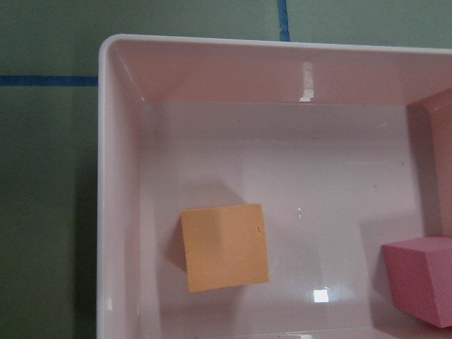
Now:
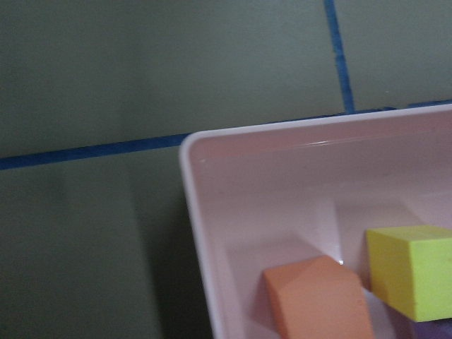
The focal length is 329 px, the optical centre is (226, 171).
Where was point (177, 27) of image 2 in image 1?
out of view
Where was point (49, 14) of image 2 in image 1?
out of view
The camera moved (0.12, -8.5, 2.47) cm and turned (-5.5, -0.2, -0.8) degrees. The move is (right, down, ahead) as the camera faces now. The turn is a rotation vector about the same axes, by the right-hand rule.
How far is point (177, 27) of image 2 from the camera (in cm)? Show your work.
In image 1: out of view, so can't triangulate
Depth ~ 30.0 cm
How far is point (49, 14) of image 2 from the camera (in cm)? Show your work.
In image 1: out of view, so can't triangulate
Depth ~ 28.9 cm
